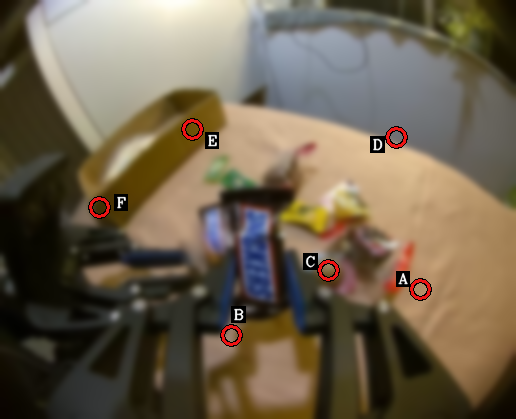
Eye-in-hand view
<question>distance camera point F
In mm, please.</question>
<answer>192</answer>
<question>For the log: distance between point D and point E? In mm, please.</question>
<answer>669</answer>
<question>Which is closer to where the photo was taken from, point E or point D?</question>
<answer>point E</answer>
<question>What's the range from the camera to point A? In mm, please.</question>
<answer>127</answer>
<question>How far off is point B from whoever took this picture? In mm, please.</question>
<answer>141</answer>
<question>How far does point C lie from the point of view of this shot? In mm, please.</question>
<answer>155</answer>
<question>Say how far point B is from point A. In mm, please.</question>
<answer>177</answer>
